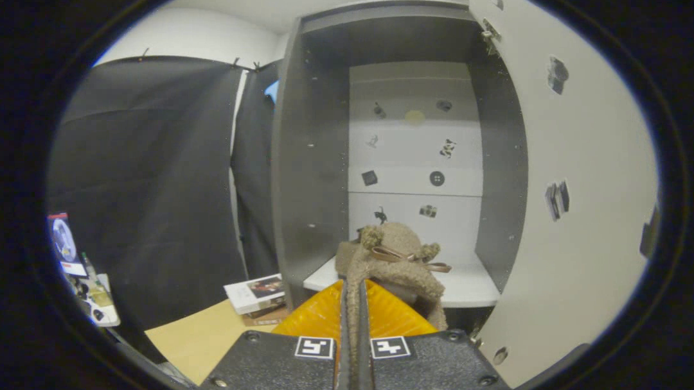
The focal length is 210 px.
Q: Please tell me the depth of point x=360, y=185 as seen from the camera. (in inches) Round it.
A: 22 in
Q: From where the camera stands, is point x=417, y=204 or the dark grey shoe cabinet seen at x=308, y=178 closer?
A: The dark grey shoe cabinet seen at x=308, y=178
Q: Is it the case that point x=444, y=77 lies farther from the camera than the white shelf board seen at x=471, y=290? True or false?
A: True
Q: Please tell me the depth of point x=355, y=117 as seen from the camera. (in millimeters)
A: 549 mm
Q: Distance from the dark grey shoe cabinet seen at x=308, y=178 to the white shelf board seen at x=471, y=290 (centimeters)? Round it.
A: 37 cm
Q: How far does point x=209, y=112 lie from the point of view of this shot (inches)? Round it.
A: 32 in
